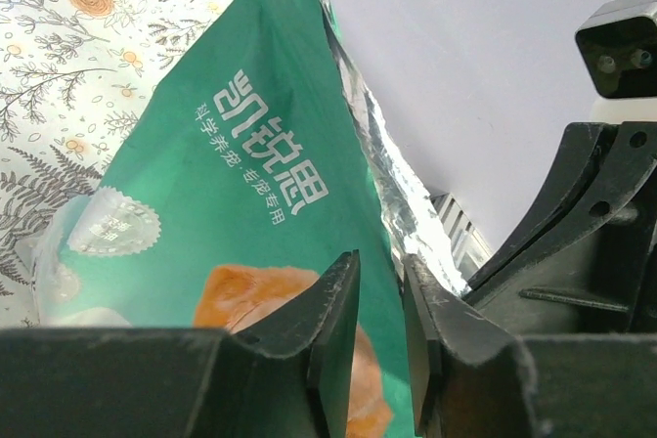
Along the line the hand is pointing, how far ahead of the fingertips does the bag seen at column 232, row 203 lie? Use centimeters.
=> 3.2 cm
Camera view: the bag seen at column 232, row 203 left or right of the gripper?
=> left
